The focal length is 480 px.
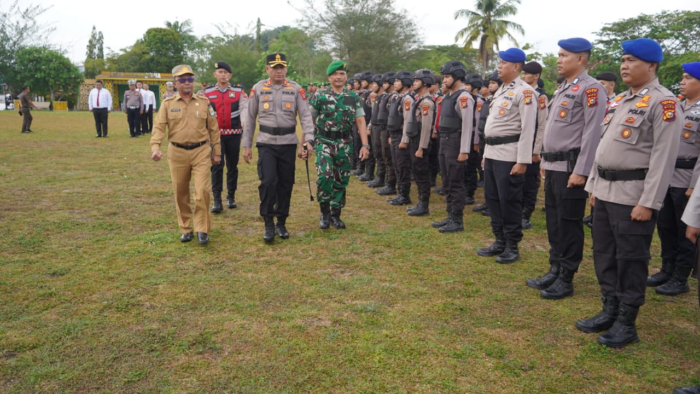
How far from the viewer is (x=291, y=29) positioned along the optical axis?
51.7 m

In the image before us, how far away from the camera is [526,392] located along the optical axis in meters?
2.84

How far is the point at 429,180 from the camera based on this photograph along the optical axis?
741 centimetres

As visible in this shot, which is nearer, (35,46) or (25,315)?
(25,315)

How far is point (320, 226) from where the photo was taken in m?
6.52

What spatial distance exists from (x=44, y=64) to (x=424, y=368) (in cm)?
5627

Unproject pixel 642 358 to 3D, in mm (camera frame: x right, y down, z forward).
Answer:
(1980, 1095, 3254)

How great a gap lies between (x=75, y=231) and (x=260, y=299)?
3.34 m

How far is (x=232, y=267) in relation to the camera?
494 centimetres

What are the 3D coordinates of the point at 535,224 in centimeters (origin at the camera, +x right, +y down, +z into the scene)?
(271, 40, 704)

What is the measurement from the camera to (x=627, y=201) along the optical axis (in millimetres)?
3408

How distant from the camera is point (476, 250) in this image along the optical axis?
5.64m

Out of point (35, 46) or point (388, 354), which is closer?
point (388, 354)

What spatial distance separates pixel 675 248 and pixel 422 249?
2.51 meters

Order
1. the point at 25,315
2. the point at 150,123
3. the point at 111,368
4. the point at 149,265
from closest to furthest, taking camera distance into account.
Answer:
the point at 111,368 < the point at 25,315 < the point at 149,265 < the point at 150,123

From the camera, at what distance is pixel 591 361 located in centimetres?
321

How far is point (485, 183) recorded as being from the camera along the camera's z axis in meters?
5.34

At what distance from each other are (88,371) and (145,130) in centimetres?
1929

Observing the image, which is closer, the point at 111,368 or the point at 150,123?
the point at 111,368

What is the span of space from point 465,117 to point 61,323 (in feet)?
15.7

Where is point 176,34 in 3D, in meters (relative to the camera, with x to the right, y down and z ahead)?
(-22.61, -21.25, 62.75)

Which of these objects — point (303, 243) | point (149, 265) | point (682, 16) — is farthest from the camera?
point (682, 16)

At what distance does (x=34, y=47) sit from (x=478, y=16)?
43261 mm
